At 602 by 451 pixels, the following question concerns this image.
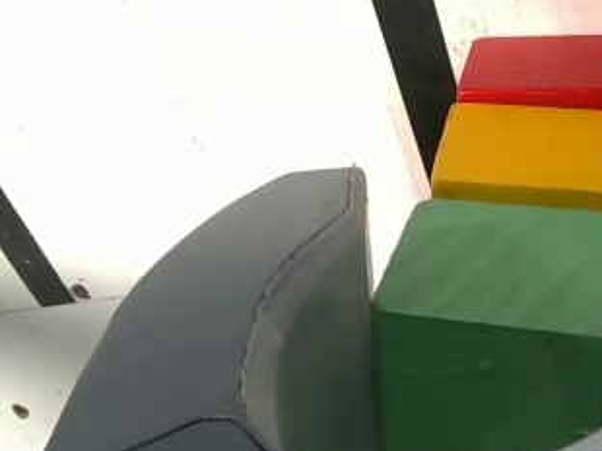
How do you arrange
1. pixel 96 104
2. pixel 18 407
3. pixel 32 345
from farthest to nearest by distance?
1. pixel 18 407
2. pixel 32 345
3. pixel 96 104

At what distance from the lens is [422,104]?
241 mm

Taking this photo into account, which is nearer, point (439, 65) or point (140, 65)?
point (439, 65)

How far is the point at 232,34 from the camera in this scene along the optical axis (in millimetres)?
247

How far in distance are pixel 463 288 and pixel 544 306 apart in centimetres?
1.4

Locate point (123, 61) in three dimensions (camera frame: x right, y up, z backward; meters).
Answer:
(-0.060, 0.056, -0.264)

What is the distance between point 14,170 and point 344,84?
0.465 ft

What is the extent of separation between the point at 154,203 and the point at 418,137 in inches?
4.24

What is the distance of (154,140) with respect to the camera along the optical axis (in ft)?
0.915

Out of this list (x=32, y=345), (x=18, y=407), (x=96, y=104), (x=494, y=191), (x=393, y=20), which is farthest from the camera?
(x=18, y=407)

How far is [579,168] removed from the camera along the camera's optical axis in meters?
0.161

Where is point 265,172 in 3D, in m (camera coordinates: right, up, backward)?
(-0.012, 0.019, -0.273)

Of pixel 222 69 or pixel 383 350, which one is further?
pixel 222 69

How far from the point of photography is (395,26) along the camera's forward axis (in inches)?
9.03

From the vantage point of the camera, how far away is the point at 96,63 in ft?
0.878

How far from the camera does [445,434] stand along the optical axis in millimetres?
126

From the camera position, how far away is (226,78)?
0.842 ft

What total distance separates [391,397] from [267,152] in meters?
0.154

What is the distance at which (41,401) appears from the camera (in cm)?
38.9

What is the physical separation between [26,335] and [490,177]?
0.268 m

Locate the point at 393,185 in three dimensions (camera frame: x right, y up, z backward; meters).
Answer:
(0.032, 0.014, -0.260)

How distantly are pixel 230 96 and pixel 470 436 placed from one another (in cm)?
16.5
